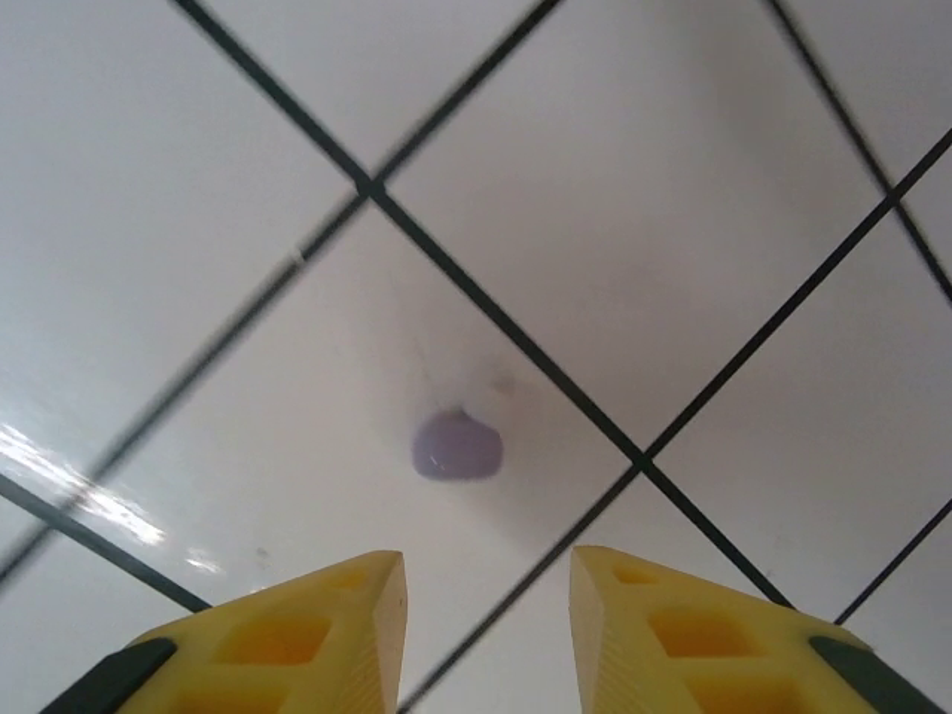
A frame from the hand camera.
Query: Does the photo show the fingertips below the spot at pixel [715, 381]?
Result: Yes.
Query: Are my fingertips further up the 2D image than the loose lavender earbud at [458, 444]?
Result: No.
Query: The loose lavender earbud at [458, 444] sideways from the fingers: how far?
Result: Left 0.6 centimeters.
